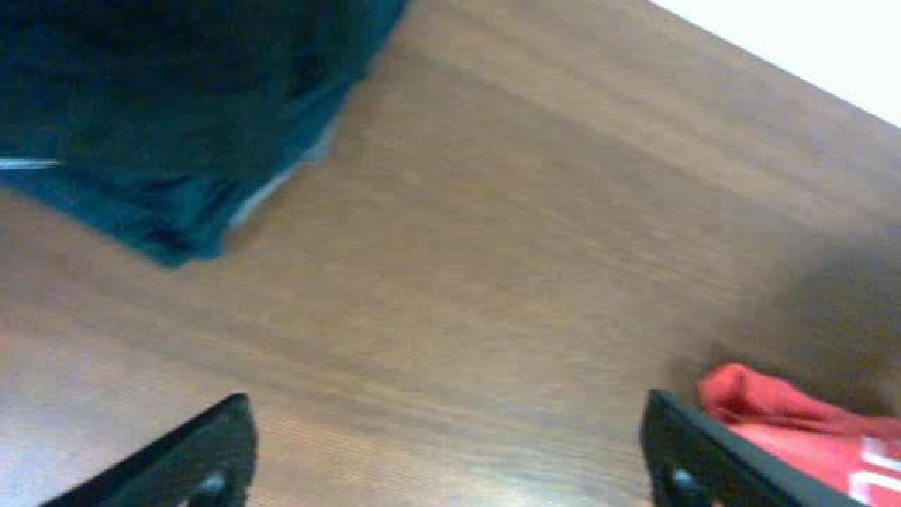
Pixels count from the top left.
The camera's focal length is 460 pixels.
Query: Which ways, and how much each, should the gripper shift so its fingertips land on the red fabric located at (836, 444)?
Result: 29.1 centimeters to the right, then 20.6 centimeters down, then 17.4 centimeters forward
